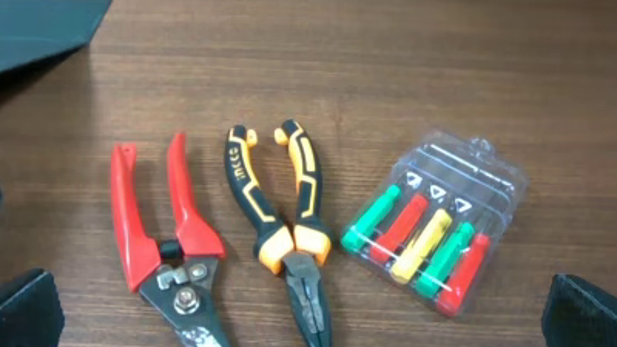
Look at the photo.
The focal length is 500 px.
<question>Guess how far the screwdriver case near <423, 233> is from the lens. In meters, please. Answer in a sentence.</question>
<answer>Measured from the camera, the screwdriver case near <423, 233> is 0.277 meters away.</answer>
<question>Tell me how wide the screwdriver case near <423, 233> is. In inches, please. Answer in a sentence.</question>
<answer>A grasp on the screwdriver case near <423, 233> requires a jaw opening of about 2.9 inches.</answer>
